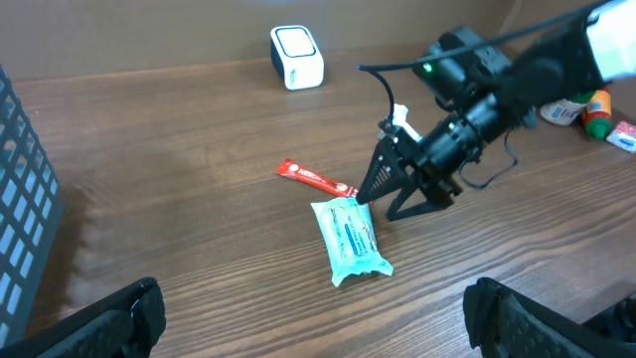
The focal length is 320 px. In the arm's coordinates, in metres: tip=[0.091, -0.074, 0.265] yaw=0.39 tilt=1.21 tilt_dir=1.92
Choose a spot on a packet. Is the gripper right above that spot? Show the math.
Packet: at (343, 215)
Spot straight below the gripper: below the picture
Gap right in the picture ≈ 0.061 m
Gap up in the picture ≈ 0.219 m
Picture right, in the arm's axes = (cos(yaw), sin(yaw)) = (cos(0.39), sin(0.39)) = (0.925, 0.380)
Picture up, in the arm's axes = (-sin(yaw), cos(yaw)) = (-0.380, 0.925)
Move = gap right × picture right + gap up × picture up = 0.061 × (0.925, 0.380) + 0.219 × (-0.380, 0.925) = (-0.027, 0.226) m
Target = tip + move = (0.091, -0.074) + (-0.027, 0.226) = (0.064, 0.152) m
Length of the move = √((-0.027)² + 0.226²) = 0.228 m
Lined up (within 0.02 m)? 0.228 ≥ 0.02, so no
